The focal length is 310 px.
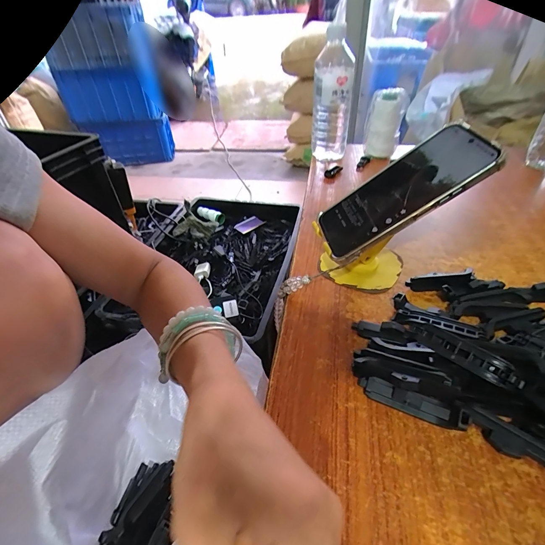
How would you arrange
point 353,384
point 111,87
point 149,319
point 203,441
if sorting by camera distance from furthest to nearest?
point 111,87
point 149,319
point 353,384
point 203,441

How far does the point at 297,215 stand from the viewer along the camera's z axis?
102.7 centimetres

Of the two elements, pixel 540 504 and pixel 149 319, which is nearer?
pixel 540 504

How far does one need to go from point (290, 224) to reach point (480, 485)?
0.904m

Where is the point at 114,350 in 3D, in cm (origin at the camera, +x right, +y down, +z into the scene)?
(-15.3, 7.6, 30.1)

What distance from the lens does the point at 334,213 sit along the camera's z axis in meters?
0.344

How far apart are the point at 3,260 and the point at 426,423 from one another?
0.299m

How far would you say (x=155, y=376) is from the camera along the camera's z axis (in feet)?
1.206

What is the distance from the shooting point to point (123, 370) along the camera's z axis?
32.3 cm

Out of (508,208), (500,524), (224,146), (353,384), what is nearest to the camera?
(500,524)

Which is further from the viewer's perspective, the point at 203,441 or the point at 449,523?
the point at 449,523

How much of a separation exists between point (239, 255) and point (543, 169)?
72.9 cm

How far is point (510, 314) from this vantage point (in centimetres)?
28.8

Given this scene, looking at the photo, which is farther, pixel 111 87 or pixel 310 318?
pixel 111 87

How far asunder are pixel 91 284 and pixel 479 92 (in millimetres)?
1087

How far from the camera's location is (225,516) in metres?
0.113

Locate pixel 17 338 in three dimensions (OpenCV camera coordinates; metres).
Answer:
(-0.148, 0.038, 0.179)

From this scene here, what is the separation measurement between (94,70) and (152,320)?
2359mm

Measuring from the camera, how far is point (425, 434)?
226 mm

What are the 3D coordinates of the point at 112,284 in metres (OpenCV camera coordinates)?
(-0.145, 0.011, 0.280)

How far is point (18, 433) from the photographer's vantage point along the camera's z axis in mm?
221

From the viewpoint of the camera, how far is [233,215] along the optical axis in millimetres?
1124

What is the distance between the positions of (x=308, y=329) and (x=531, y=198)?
17.59 inches
